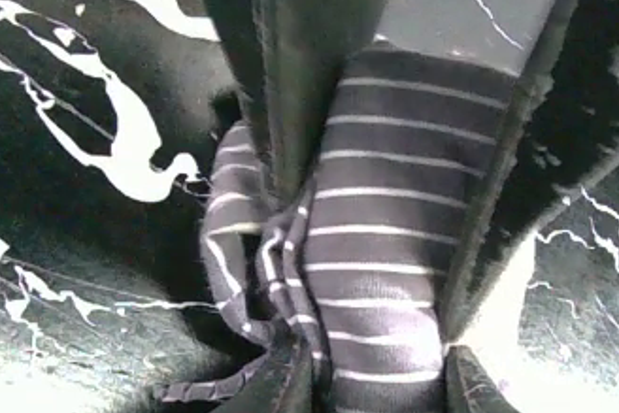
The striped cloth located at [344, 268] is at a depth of 12.5 centimeters.
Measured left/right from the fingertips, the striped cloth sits 0.6 centimeters left.
